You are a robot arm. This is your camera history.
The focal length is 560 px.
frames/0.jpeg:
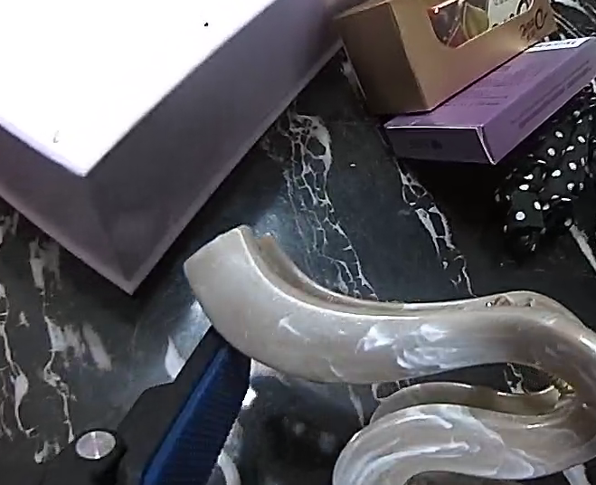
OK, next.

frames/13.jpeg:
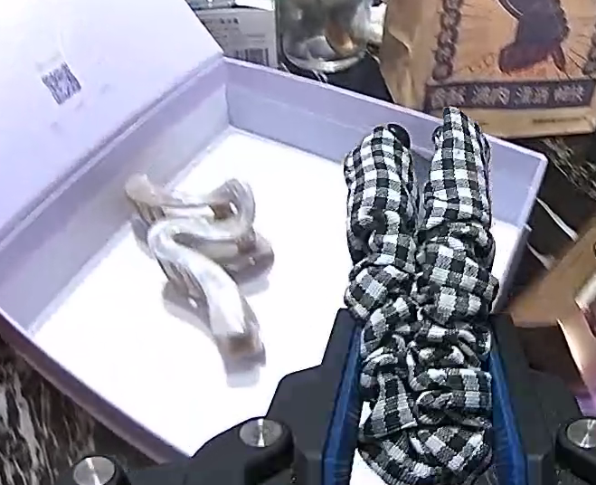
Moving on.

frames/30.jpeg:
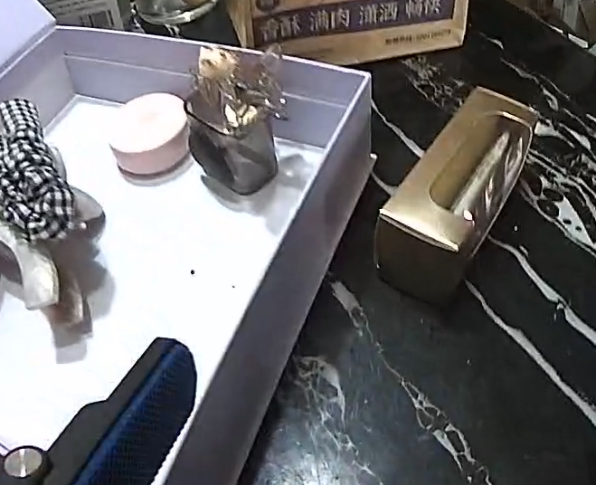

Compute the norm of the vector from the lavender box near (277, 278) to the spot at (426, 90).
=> Close to 19.2 cm.
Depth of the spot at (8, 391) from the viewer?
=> 23.3 cm or so.
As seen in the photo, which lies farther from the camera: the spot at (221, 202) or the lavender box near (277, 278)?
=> Looks like the spot at (221, 202).
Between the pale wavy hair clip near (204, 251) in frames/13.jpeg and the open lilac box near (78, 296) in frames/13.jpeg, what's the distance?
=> Best guess: 8.5 cm.
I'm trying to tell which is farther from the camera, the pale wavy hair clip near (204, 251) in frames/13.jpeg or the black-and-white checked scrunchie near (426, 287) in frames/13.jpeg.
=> It's the pale wavy hair clip.
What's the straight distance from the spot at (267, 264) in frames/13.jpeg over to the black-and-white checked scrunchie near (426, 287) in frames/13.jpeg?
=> Looks like 20.4 cm.
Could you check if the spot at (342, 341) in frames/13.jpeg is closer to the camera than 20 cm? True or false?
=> true
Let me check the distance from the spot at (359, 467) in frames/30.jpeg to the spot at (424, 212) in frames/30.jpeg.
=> That's roughly 10.5 cm.
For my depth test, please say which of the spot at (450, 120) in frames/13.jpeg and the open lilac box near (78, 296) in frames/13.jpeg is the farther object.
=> the open lilac box near (78, 296) in frames/13.jpeg
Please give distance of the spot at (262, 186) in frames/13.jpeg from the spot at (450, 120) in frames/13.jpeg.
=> Roughly 22.4 cm.
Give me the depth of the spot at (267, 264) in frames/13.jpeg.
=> Depth: 31.0 cm.
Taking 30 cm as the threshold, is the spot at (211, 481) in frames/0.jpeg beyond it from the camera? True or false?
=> false
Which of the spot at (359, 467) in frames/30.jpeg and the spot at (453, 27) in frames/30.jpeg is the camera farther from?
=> The spot at (453, 27) in frames/30.jpeg, by depth.
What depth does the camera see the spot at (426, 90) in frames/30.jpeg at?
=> Roughly 33.7 cm.
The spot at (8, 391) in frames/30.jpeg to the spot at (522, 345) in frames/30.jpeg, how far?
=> Approximately 23.8 cm.
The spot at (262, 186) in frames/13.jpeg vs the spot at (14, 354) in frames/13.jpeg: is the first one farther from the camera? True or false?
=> true
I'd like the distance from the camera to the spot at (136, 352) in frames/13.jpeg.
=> Roughly 27.6 cm from the viewpoint.
